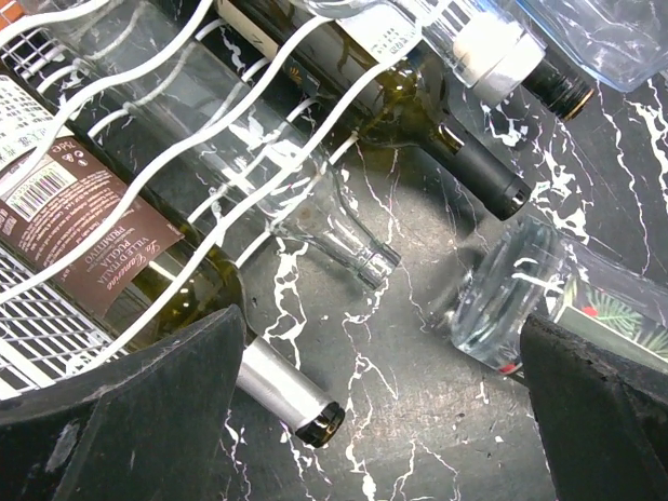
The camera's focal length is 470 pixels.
How much approach distance remains between the fingertips and the wine rack at <17, 337> (mm)? Format: JSON
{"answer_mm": 9}
By how much should the gripper move forward to bring its tips level with the wine bottle at <399, 116> (mm)? Format: JSON
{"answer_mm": 169}
How far back from the lens is the brown label at <62, 202> (mm)? Format: JSON
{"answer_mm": 220}
Left or right: which way must the jaws travel to line up with the brown label at <62, 202>? Format: JSON
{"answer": "left"}
